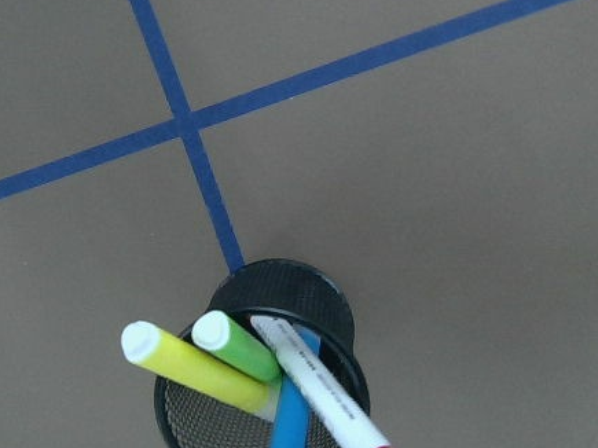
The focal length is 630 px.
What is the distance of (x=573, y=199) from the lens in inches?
13.02

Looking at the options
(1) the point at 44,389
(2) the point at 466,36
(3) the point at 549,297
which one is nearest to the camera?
(2) the point at 466,36

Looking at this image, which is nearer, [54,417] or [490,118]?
[490,118]

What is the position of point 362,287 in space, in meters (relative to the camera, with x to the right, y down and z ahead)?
(0.034, 0.035, 0.346)

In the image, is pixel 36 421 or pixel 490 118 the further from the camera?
pixel 36 421

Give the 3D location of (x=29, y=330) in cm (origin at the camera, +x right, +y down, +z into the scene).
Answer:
(-15.8, 6.3, 36.2)

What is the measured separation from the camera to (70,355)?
1.193 feet

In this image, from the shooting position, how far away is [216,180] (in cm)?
34.0

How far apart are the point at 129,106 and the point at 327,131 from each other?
10.6 centimetres

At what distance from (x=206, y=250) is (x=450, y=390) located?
0.510ft

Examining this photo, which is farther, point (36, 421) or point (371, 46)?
point (36, 421)

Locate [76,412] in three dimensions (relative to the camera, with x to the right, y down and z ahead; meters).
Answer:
(-0.134, 0.114, 0.370)

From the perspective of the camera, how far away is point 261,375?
274mm

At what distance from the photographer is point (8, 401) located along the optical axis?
1.220ft

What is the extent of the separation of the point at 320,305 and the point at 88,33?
0.613 feet

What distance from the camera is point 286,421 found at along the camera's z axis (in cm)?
25.8

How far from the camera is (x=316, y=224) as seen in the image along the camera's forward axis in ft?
1.12

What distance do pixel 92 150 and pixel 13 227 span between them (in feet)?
0.22

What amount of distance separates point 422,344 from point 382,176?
0.311 ft

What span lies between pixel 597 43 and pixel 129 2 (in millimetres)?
231

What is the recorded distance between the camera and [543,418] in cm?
35.3

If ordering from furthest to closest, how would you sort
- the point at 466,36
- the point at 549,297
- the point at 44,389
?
the point at 44,389
the point at 549,297
the point at 466,36

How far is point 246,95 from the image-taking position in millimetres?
331
